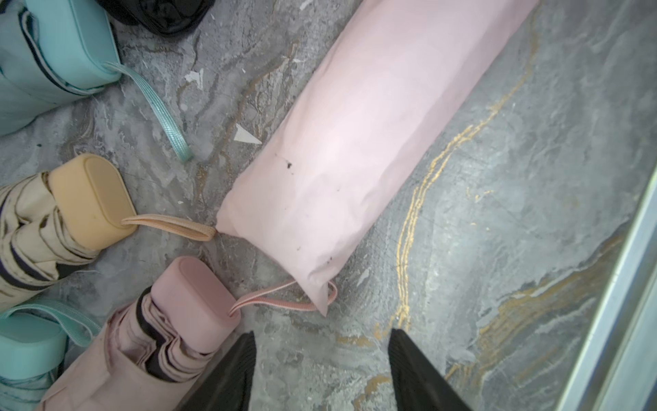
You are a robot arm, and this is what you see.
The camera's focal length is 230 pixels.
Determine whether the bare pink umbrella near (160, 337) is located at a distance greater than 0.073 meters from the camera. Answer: yes
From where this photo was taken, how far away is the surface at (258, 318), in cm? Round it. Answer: It's 15 centimeters away.
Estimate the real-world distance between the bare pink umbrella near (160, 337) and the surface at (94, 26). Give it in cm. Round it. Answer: The distance is about 17 centimeters.
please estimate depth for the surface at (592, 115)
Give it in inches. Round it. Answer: Approximately 5 inches.
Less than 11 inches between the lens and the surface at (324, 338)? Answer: yes
